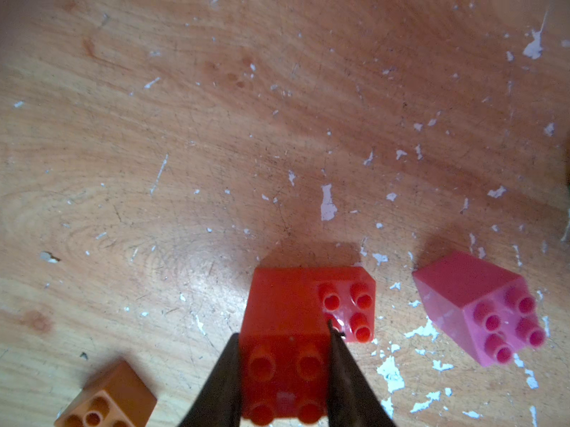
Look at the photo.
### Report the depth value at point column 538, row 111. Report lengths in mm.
132

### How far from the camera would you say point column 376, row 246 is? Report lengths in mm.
139

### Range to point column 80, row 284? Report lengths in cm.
13

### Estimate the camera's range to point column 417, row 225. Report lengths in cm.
14

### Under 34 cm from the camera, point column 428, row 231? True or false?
true

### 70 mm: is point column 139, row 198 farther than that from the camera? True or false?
true

